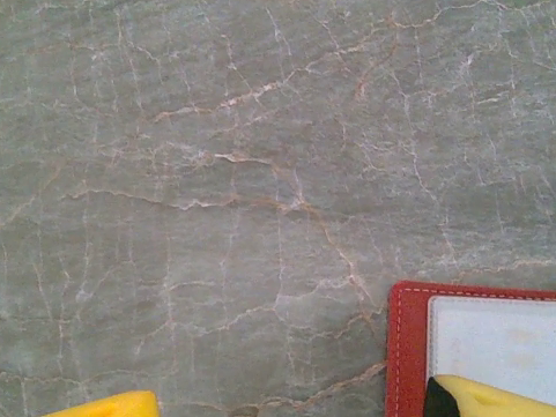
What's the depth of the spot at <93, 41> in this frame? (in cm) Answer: I'd estimate 21.6 cm.
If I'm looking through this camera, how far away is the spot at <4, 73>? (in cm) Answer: Somewhere near 21.8 cm.
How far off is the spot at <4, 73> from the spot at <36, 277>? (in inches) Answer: Best guess: 4.0 in.
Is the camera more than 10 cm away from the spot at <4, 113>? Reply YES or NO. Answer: YES
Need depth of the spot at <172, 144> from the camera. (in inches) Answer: I'd estimate 7.7 in.
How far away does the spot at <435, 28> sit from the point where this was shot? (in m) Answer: 0.195 m, roughly.
